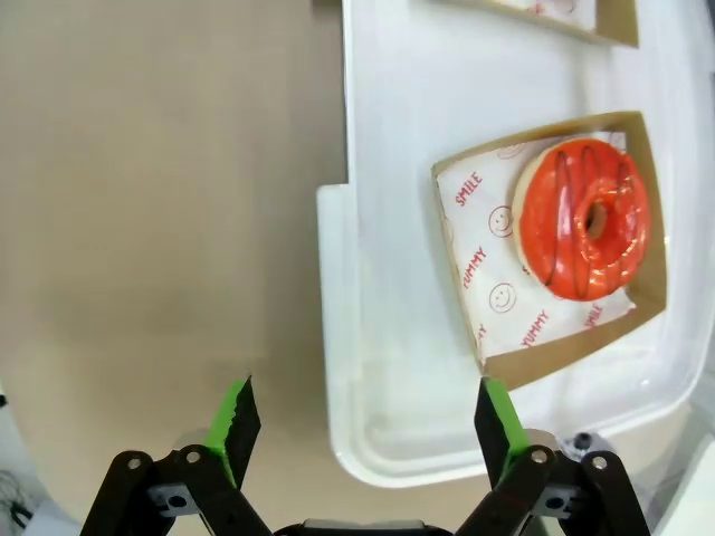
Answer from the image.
What's the z-distance of the surface at [456, 22] from the camera? Round it.
Answer: It's about 19 centimetres away.
Do you think the surface at [407, 499] or the surface at [240, 241] is closer to the camera?
Answer: The surface at [240, 241] is the nearer one.
Report the point-to-point distance between the surface at [197, 255] and the surface at [456, 22]. Round it.
Answer: ~19 centimetres
Range to the surface at [551, 54]? Round it.
Answer: Roughly 20 centimetres.
How far is the surface at [658, 120] from me, looking through this camera? Round it.
Answer: The camera is 22 centimetres from the surface at [658, 120].
